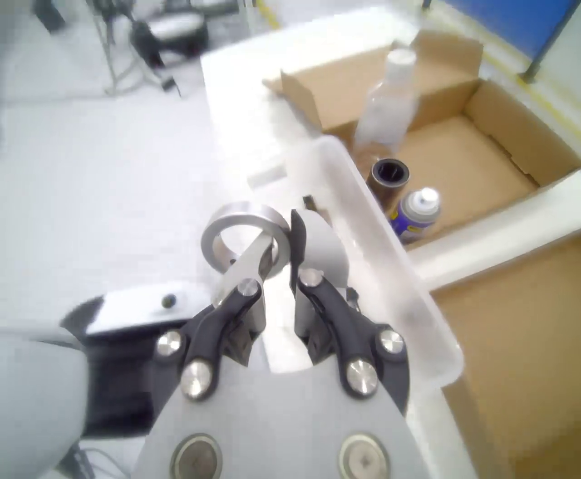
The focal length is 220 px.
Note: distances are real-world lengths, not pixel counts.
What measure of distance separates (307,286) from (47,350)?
1.470ft

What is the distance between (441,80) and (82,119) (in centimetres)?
283.8

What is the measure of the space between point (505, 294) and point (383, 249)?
18.6cm

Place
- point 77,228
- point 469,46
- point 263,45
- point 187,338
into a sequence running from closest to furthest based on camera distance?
point 187,338, point 469,46, point 263,45, point 77,228

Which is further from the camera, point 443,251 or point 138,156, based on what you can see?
point 138,156

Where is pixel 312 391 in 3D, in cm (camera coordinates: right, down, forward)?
(0.8, 4.2, 5.6)

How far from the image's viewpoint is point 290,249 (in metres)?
0.12

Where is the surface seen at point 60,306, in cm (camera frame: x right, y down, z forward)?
(-125.6, 41.4, 115.8)

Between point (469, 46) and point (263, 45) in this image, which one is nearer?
point (469, 46)

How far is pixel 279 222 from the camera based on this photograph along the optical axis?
0.12 m

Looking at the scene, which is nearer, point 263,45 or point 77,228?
point 263,45

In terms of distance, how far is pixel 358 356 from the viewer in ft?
0.20

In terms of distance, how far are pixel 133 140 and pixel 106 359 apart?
1.70m

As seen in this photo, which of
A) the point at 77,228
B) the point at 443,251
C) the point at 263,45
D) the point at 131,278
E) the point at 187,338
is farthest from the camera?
the point at 77,228

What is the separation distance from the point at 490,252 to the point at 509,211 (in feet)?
0.28

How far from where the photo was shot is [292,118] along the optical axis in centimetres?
46.5

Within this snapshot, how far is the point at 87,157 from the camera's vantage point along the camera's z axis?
170.6cm

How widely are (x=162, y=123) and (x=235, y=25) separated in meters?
1.63

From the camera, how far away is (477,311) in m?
0.27

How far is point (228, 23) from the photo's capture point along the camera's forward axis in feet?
7.78

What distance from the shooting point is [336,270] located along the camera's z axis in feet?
0.31

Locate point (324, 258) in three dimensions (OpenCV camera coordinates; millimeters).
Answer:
(18, 11, 95)

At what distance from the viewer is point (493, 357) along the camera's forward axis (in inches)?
9.49
